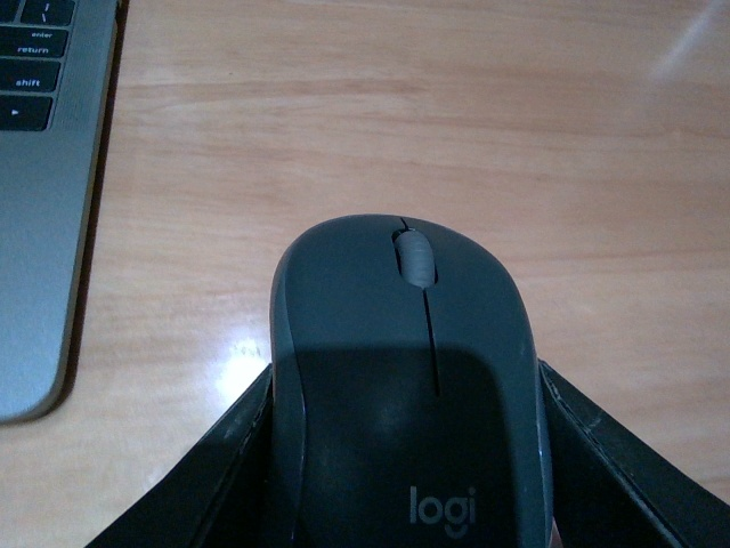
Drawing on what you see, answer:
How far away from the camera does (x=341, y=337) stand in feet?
0.275

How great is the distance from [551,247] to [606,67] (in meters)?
0.127

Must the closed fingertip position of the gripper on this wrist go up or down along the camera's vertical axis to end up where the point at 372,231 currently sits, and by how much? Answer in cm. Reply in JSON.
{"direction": "up", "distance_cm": 3.4}

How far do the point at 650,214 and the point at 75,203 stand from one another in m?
0.202

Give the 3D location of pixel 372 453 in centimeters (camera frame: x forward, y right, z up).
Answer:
(7.3, 0.1, -2.8)

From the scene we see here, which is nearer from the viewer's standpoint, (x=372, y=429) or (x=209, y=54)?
(x=372, y=429)

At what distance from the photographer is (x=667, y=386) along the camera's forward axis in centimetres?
13.9

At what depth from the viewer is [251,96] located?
17.4 centimetres

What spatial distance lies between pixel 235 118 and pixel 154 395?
10.4 cm

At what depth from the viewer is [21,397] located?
10.2cm

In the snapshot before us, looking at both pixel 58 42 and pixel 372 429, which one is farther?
pixel 58 42

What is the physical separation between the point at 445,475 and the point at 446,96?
0.165 meters

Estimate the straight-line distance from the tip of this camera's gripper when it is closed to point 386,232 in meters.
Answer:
0.034

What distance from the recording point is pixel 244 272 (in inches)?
5.38

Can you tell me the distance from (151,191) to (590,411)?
0.137 meters

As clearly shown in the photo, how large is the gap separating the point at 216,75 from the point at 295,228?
78 mm

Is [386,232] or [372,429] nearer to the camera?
[372,429]

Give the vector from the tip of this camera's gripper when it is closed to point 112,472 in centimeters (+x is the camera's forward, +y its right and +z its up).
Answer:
(0.5, -6.7, -2.3)

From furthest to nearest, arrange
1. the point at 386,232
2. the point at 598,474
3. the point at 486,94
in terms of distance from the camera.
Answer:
the point at 486,94 > the point at 386,232 > the point at 598,474

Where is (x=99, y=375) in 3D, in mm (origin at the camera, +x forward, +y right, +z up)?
(115, -68, -24)

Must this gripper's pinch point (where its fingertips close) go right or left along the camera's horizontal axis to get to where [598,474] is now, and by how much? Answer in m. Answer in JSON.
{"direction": "right", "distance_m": 0.030}

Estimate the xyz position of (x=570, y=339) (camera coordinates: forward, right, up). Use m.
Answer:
(0.142, 0.064, -0.019)

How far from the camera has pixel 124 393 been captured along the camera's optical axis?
0.114 meters

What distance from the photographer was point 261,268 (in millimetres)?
138

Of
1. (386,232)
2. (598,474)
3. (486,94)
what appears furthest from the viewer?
(486,94)

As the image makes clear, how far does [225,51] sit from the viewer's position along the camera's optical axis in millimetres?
184

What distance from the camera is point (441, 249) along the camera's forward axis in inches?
4.01
